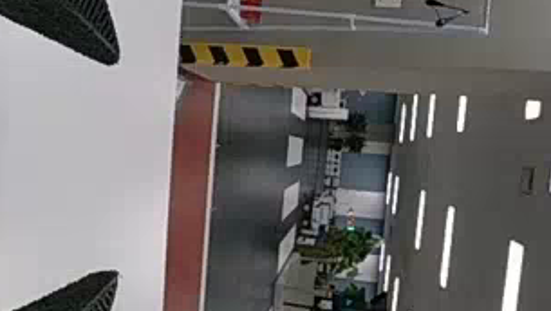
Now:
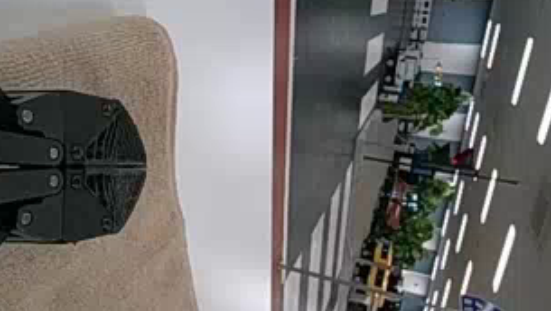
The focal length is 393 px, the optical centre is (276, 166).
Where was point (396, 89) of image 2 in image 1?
[313, 232]
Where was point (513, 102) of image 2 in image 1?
[417, 247]
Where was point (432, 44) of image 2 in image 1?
[344, 190]
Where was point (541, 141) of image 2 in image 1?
[443, 286]
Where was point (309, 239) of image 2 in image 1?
out of view
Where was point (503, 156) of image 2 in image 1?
[414, 300]
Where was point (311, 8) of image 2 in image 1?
[229, 160]
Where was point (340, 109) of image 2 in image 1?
[258, 253]
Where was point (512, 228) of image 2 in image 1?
out of view
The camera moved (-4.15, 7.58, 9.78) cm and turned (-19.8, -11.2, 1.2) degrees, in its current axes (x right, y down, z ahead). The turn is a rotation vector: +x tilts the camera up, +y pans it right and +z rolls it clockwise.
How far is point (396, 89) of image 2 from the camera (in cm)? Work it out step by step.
Match in image 1: (313, 232)
Lens distortion: small
Without the rotation = (313, 232) rotated by (19.8, 11.2, -1.2) degrees = (394, 93)
Parallax in y = 93 - 89 = 4 px, too small to triangulate
Depth ~ 905.1 cm
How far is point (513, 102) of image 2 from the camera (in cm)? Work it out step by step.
Match in image 1: (417, 247)
Lens distortion: small
Without the rotation = (417, 247) rotated by (19.8, 11.2, -1.2) degrees = (510, 106)
Parallax in y = 106 - 102 = 4 px, too small to triangulate
Depth ~ 768.6 cm
